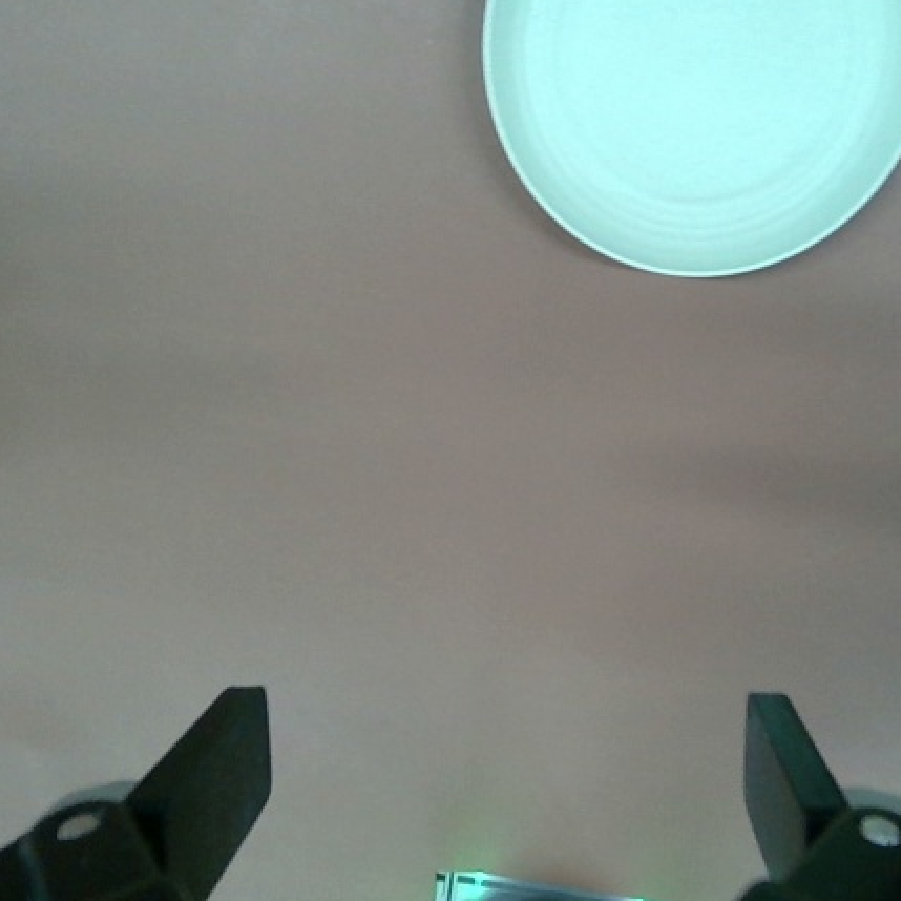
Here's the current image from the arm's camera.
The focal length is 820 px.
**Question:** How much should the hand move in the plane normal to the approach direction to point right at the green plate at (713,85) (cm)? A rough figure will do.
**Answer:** right 9 cm, up 20 cm

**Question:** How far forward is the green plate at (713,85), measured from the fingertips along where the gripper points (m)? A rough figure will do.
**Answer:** roughly 0.29 m

